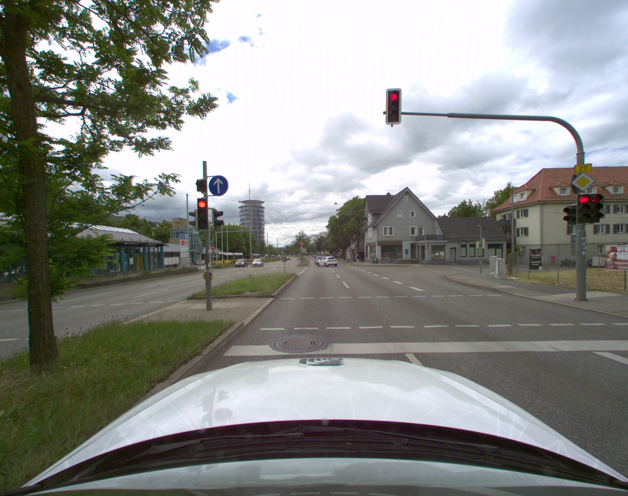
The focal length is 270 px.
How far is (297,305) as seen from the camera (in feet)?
27.9

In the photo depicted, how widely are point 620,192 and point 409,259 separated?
31.7m

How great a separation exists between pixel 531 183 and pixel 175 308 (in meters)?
54.3

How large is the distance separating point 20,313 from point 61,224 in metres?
9.13

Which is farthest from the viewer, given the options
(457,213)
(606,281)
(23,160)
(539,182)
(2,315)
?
(457,213)

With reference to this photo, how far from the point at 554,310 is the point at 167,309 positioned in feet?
35.4

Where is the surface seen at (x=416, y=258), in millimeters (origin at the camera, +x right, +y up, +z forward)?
(16672, -1677, 43463)

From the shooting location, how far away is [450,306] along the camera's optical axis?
7.97 m

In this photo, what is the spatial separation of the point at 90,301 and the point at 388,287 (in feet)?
42.4

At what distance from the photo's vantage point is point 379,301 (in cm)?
896

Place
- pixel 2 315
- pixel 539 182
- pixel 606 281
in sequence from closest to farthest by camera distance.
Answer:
1. pixel 2 315
2. pixel 606 281
3. pixel 539 182

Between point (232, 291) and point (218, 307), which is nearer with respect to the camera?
point (218, 307)

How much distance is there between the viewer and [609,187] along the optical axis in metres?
39.9

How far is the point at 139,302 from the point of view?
10.1 meters

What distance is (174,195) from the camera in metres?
3.68

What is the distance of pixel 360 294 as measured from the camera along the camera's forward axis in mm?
10677

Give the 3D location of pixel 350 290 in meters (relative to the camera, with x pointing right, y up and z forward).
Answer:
(1.61, -1.84, 11.69)

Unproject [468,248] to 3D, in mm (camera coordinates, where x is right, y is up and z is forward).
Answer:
(22597, -135, 39292)

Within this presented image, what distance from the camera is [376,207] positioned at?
47056mm

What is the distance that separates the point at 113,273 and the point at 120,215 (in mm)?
22019

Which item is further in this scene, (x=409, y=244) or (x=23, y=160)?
(x=409, y=244)

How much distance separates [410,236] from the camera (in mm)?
43494

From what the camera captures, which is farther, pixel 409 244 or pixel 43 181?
pixel 409 244
